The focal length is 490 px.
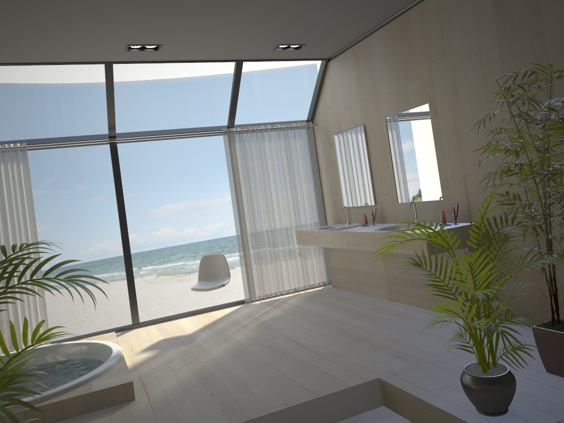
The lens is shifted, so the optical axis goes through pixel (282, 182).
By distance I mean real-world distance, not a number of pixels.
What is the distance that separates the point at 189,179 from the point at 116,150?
1047 centimetres

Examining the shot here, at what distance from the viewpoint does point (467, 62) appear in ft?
12.7

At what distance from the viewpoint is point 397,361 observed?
3280mm

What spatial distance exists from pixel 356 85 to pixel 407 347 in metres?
2.89

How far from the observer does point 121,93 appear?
50.6 feet

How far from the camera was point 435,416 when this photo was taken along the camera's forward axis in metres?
2.57

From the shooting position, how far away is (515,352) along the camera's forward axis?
2343 millimetres

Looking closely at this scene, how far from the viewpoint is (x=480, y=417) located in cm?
238

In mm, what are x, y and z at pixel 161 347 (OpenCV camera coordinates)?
(-1091, 1496, 4421)

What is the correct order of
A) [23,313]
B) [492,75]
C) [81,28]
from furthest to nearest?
[23,313] > [81,28] > [492,75]

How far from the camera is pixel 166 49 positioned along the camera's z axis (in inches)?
185

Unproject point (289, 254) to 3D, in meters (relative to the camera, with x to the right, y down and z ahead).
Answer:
(0.09, 0.88, 5.98)

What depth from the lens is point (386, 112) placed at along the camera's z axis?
4.89 metres

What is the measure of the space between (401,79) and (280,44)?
1.29 meters

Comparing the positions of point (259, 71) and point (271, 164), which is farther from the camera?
point (259, 71)

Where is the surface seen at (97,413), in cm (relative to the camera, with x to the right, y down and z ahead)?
(-117, 147, 308)

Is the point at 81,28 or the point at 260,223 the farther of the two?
the point at 260,223

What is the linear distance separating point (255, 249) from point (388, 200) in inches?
68.9

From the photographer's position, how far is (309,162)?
20.3ft

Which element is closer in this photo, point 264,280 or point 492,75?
point 492,75

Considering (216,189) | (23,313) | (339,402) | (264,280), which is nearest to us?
(339,402)

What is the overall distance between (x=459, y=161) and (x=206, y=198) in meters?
12.5

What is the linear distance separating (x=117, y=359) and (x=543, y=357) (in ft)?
9.56
